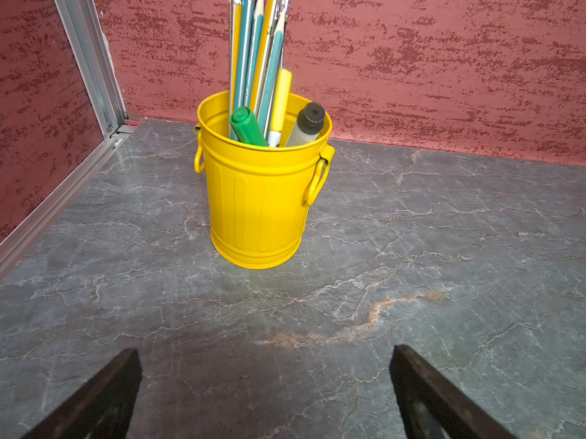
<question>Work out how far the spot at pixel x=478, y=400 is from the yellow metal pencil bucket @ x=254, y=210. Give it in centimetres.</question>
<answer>about 19.3 centimetres</answer>
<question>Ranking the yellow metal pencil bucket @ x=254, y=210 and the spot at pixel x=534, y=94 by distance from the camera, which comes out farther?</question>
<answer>the spot at pixel x=534, y=94</answer>
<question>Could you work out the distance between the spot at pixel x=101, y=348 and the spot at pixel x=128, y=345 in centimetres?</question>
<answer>about 1.7 centimetres</answer>
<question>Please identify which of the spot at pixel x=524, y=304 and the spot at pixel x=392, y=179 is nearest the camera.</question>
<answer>the spot at pixel x=524, y=304</answer>
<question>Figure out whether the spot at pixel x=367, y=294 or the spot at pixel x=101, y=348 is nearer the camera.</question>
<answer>the spot at pixel x=101, y=348</answer>
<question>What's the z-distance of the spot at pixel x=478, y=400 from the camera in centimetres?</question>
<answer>about 19.0 centimetres</answer>
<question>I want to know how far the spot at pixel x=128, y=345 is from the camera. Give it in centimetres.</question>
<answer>about 17.0 centimetres</answer>
